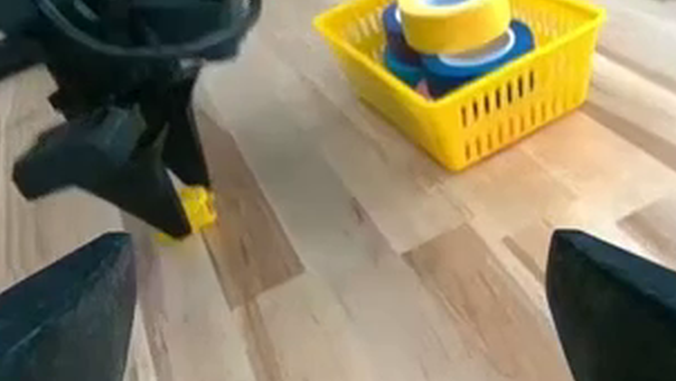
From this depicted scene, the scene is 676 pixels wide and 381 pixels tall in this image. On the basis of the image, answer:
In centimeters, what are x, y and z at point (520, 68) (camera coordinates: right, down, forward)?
(9.1, -6.2, 37.1)

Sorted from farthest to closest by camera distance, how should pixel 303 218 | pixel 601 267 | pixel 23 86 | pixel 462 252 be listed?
pixel 23 86 > pixel 303 218 > pixel 462 252 > pixel 601 267

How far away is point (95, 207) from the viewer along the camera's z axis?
1.568 feet

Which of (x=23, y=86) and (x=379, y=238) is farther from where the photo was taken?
(x=23, y=86)

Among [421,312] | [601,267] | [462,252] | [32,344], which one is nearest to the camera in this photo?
[32,344]

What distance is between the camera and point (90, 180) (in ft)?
1.039

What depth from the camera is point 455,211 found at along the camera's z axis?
380 mm

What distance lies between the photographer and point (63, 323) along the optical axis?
0.078 meters

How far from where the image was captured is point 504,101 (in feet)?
1.251

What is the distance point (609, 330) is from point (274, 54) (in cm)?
50.4

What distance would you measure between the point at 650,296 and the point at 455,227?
0.938 ft

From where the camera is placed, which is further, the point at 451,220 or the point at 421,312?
the point at 451,220

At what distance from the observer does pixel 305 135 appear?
1.550 feet

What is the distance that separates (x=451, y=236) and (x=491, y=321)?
0.057 meters

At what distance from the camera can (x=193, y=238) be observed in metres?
0.423

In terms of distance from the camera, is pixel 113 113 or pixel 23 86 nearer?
pixel 113 113

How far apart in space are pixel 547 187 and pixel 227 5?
185 millimetres

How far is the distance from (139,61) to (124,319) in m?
0.279

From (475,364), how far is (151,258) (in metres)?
0.201

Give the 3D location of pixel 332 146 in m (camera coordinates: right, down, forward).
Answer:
(-0.004, -0.028, 0.455)

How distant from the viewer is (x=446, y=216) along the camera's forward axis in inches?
14.94

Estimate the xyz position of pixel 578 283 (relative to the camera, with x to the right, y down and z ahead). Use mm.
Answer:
(32, 12, 101)

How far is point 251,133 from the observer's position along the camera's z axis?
494 millimetres
